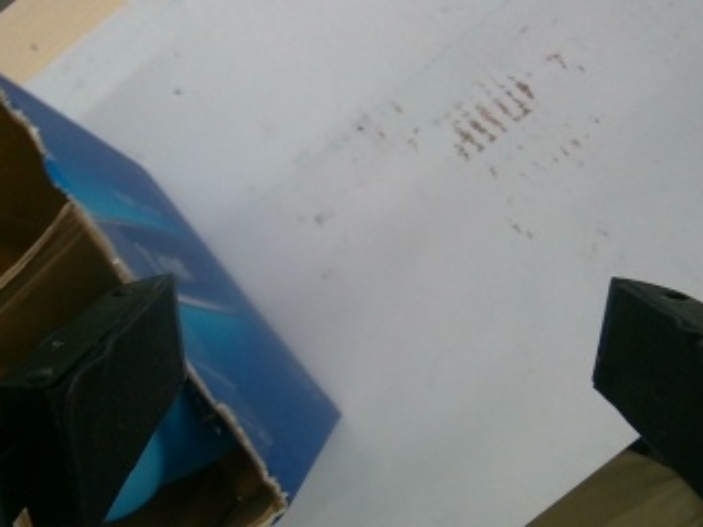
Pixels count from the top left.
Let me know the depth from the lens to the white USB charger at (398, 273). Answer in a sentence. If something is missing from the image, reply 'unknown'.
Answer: unknown
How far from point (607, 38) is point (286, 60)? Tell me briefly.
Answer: About 9.5 inches.
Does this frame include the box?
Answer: yes
